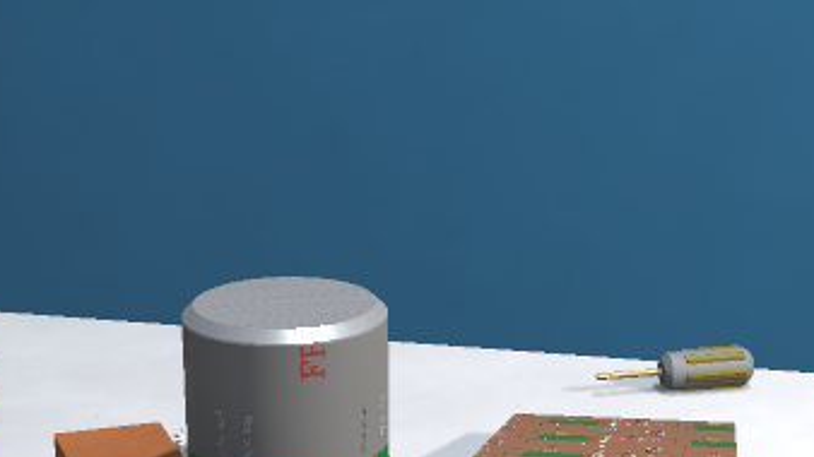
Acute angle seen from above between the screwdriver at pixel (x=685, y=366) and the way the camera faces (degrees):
78
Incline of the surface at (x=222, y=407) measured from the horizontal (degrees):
90
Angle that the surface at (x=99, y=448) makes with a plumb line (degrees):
90
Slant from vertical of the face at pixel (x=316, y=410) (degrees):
0
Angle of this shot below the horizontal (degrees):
15
